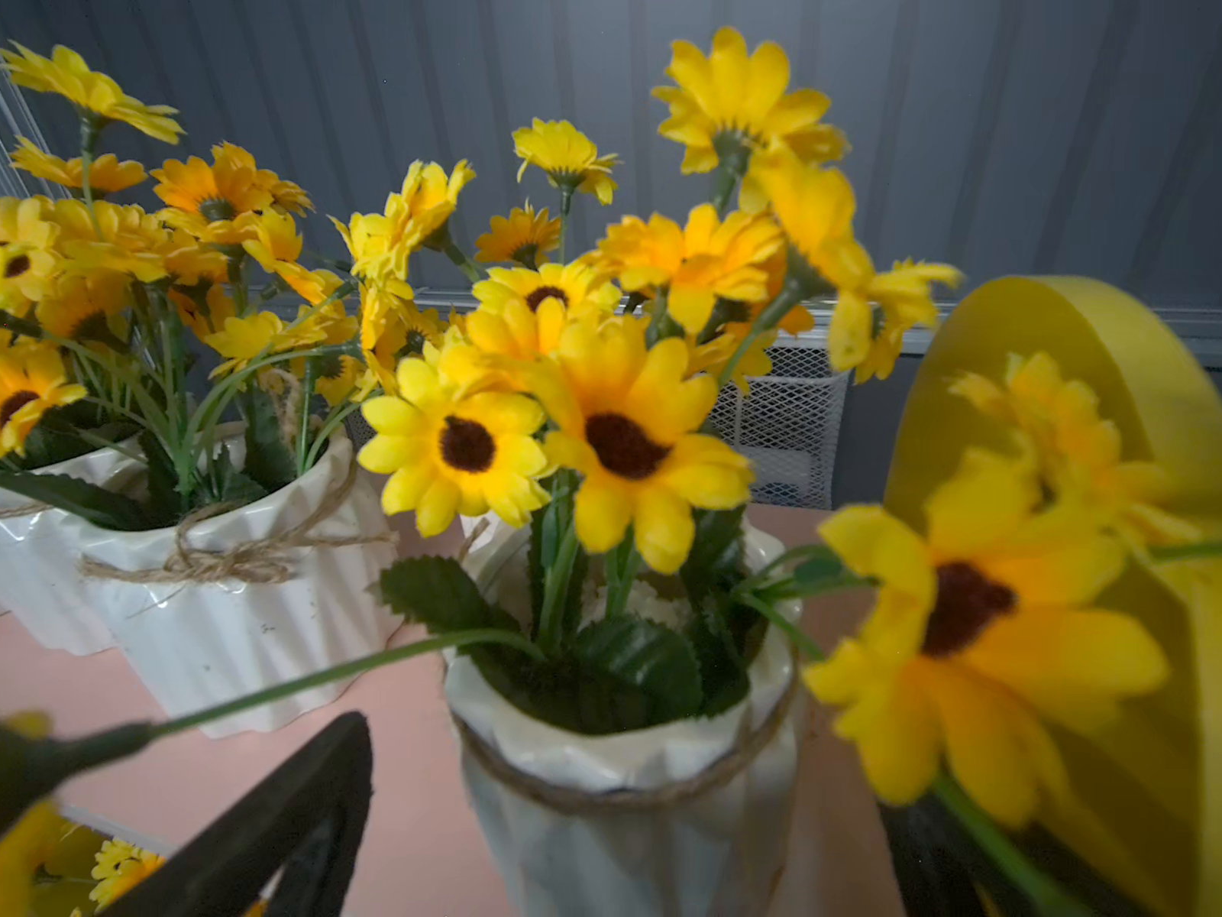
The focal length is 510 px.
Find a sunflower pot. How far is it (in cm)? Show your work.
Position in the image: (648, 845)
Opposite edges: (468, 795), (797, 770)
Size in the image = √((797 − 468)² + (795 − 770)²) = 330 px
Real size ≈ 6.5 cm
Distance = focal length × real size ÷ size in the image = 510 × 6.5 ÷ 330 = 10.0 cm
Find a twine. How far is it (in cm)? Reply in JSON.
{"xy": [256, 562], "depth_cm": 16.6}
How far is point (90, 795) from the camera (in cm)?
17.6
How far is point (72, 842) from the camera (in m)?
0.30
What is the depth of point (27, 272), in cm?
14.4
